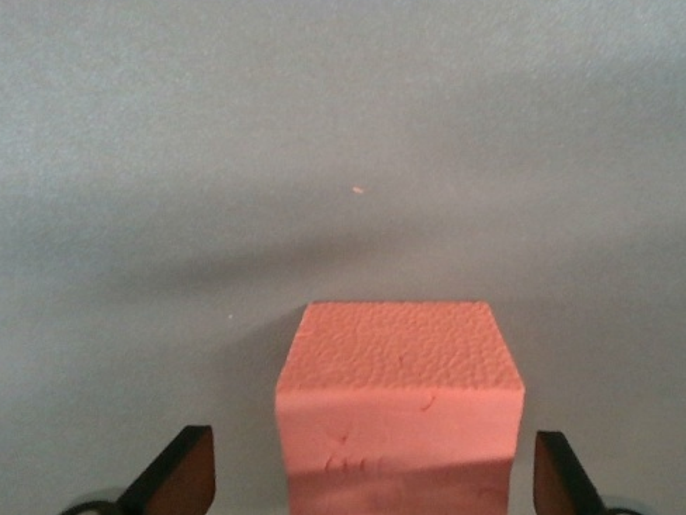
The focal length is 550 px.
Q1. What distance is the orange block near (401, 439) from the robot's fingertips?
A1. Distance is 0.040 m.

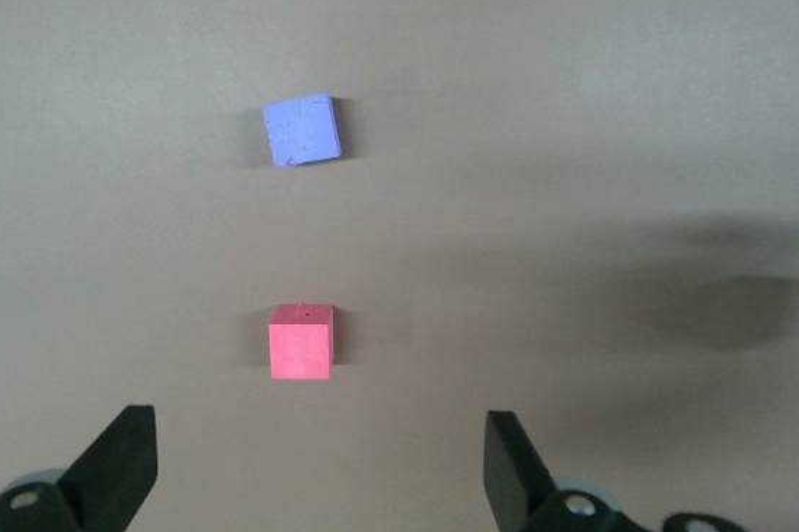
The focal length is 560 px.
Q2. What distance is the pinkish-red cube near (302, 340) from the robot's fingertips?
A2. Distance is 0.401 m.

